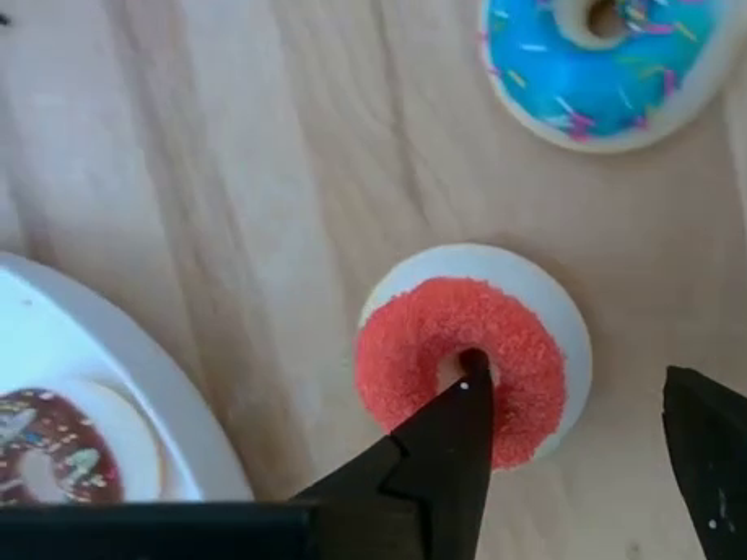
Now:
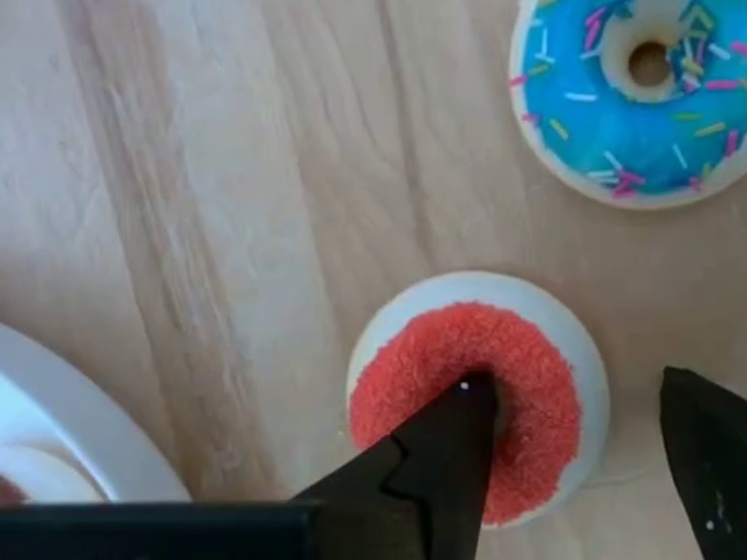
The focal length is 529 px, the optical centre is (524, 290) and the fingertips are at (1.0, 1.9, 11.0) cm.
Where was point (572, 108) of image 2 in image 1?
[526, 58]
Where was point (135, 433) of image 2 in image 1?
[179, 375]
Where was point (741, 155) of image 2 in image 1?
[684, 95]
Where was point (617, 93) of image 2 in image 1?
[568, 43]
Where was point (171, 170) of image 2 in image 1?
[196, 133]
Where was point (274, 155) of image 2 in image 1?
[281, 118]
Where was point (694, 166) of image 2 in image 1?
[638, 106]
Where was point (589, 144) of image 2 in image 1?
[543, 90]
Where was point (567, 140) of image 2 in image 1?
[525, 89]
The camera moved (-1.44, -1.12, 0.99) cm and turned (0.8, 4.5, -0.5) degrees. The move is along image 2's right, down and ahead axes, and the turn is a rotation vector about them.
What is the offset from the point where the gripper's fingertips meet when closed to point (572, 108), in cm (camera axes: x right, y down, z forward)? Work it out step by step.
Match in image 1: (526, 58)
Lens distortion: small
Without the rotation = (526, 58) rotated by (-0.8, -4.5, 0.5) degrees = (486, 66)
Shift in x = 486 - 572 = -86 px
Pixels from centre = 486 - 524 = -38 px
Depth = (focal length * move right - pixels from centre * move ahead) / shift = (529 * (-1.44) - (-38) * 0.99) / (-86) = (-761.76 - (-37.62)) / (-86) = -724.14 / (-86) = 8.4 cm
Right of the camera = (x - centre x) * depth / focal length = (572 - 524) * 8.4 / 529 = 0.8 cm
Down from the camera = (y - centre y) * depth / focal length = (108 - 290) * 8.4 / 529 = -2.9 cm
Offset = (right, down, depth) - fingertips = (0.8, -2.9, 8.4) - (1.0, 1.9, 11.0) = (-0.2, -4.8, -2.6) cm
Would the fingertips close on that exact spot? no
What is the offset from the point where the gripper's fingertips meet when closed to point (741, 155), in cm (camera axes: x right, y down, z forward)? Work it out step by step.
Match in image 1: (684, 95)
Lens distortion: small
Without the rotation = (684, 95) rotated by (-0.8, -4.5, 0.5) degrees = (641, 108)
Shift in x = 641 - 741 = -100 px
Pixels from centre = 641 - 524 = 117 px
Depth = (focal length * move right - pixels from centre * move ahead) / shift = (529 * (-1.44) - 117 * 0.99) / (-100) = (-761.76 - 115.83) / (-100) = -877.59 / (-100) = 8.8 cm
Right of the camera = (x - centre x) * depth / focal length = (741 - 524) * 8.8 / 529 = 3.6 cm
Down from the camera = (y - centre y) * depth / focal length = (155 - 290) * 8.8 / 529 = -2.2 cm
Offset = (right, down, depth) - fingertips = (3.6, -2.2, 8.8) - (1.0, 1.9, 11.0) = (2.6, -4.1, -2.2) cm
Would the fingertips close on that exact spot? no
